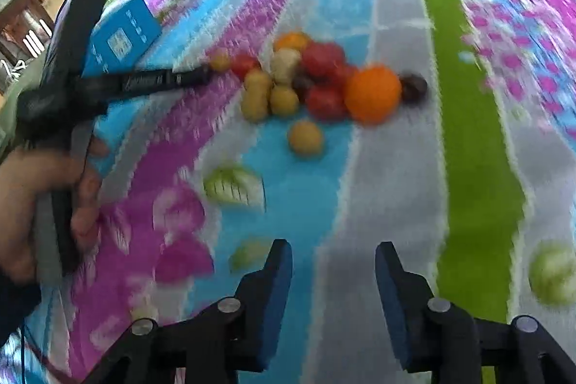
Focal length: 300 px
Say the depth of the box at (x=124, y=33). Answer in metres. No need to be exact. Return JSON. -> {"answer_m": 0.31}
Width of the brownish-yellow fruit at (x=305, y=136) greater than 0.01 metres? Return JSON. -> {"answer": true}
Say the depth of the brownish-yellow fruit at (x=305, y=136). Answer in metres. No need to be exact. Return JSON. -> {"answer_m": 0.19}
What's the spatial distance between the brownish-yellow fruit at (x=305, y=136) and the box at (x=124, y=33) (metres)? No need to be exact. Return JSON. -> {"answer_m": 0.34}
